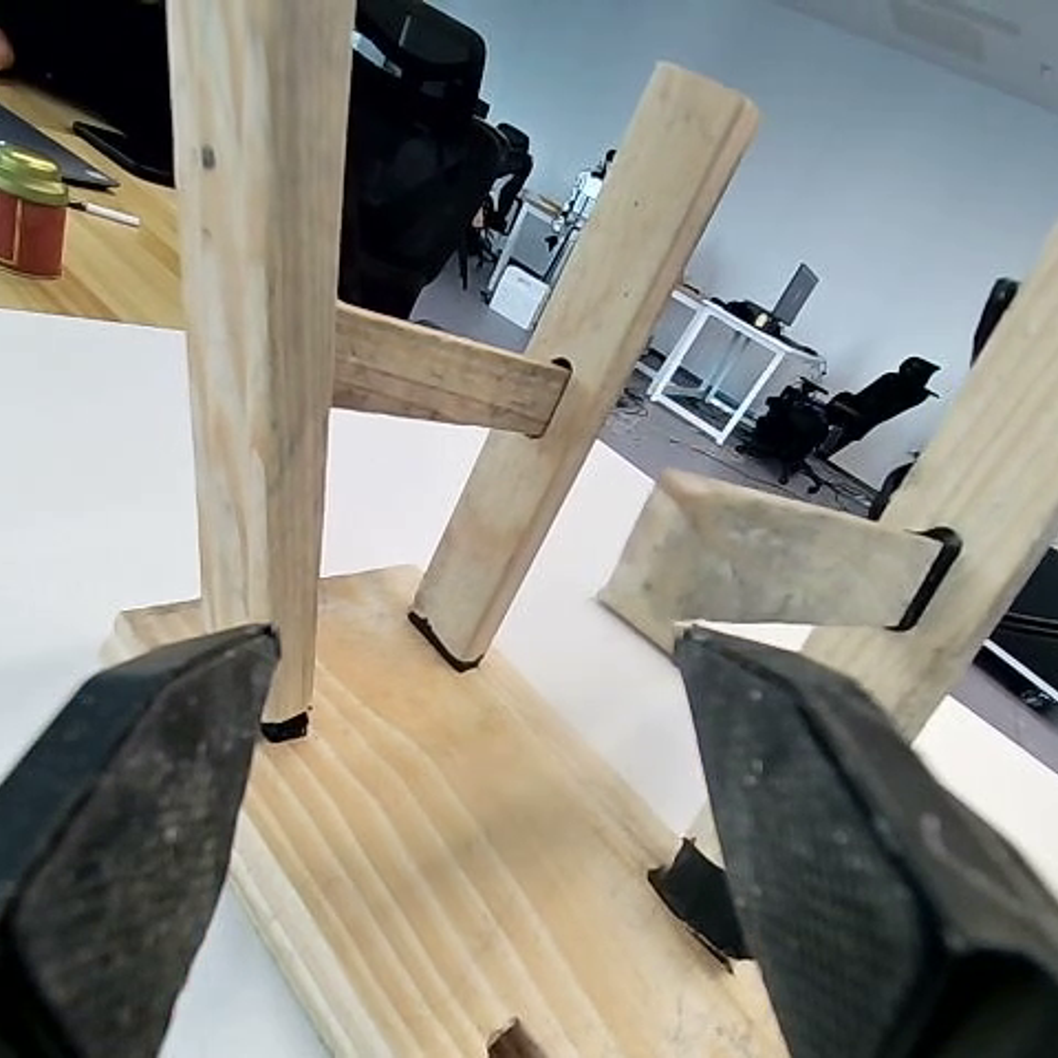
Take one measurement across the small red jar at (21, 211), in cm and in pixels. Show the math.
Real size ≈ 7.9 cm
Opposite edges: (19, 271), (24, 150)
Apparent size = √((24 - 19)² + (271 - 150)²) = 121 px
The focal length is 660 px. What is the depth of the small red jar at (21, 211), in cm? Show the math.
Depth = focal length · real size / apparent size = 660 · 7.9 / 121 = 43.1 cm
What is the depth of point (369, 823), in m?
0.197
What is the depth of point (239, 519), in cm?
15.6
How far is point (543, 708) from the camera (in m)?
0.279
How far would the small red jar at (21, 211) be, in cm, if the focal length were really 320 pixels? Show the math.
Depth = focal length · real size / apparent size = 320 · 7.9 / 121 = 20.9 cm
